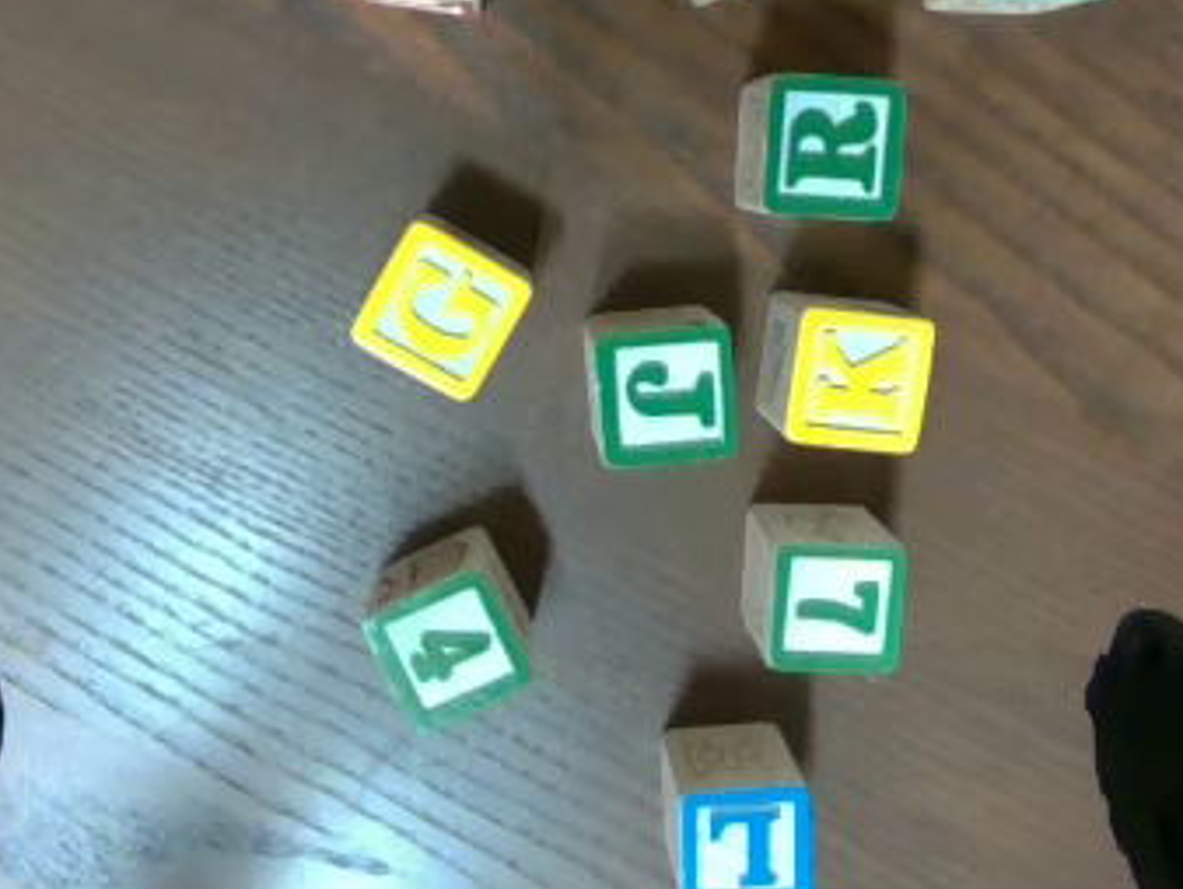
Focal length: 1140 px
Query: Give me the width of the yellow cube seen at (446,306), please. Give it in cm.
Result: Edge to edge, the yellow cube seen at (446,306) spans 2.9 centimetres.
Query: Give the depth of the yellow cube seen at (446,306) relative to the camera. Give it in cm.
Result: The camera's distance to the yellow cube seen at (446,306) comes out to 24.5 centimetres.
